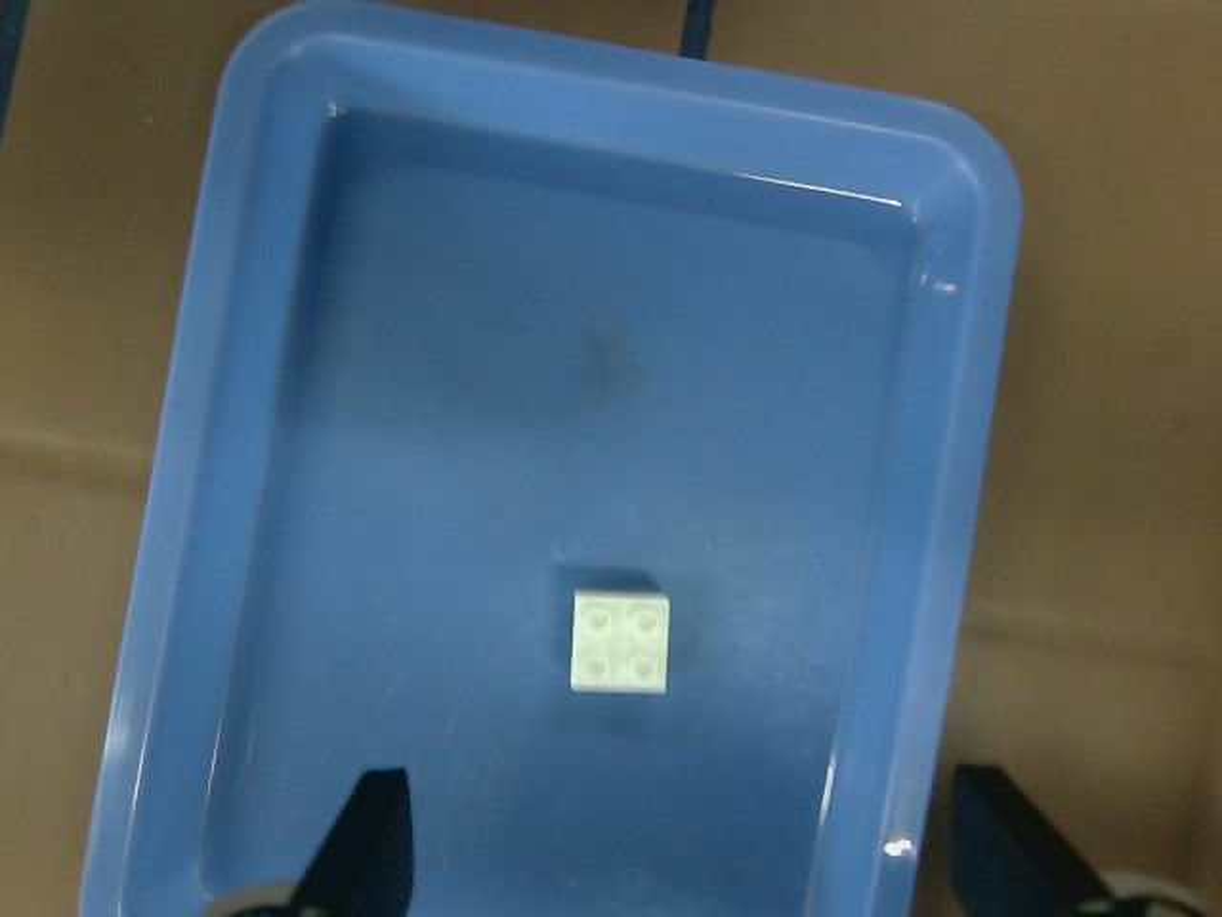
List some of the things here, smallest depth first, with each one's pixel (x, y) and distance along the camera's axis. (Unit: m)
- white toy brick: [619, 639]; 0.294 m
- blue plastic tray: [583, 442]; 0.315 m

